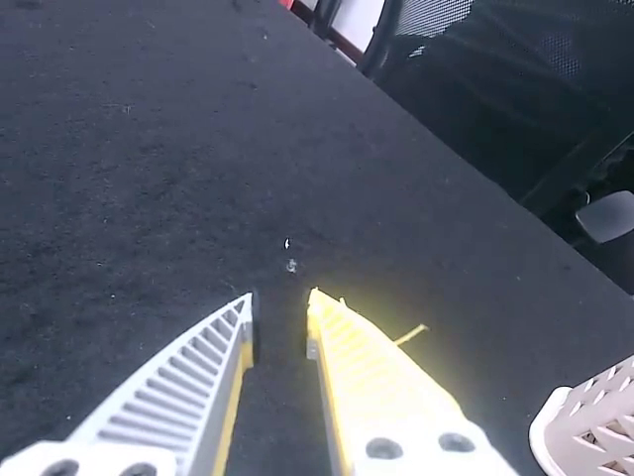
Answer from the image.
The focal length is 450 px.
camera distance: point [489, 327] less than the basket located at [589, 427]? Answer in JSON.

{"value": false}

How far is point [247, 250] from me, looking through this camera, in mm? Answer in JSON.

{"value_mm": 266}

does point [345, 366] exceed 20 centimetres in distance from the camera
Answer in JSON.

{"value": false}

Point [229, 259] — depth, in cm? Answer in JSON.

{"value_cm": 26}

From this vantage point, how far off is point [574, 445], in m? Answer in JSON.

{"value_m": 0.23}

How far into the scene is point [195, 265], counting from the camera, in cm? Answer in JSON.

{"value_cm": 24}

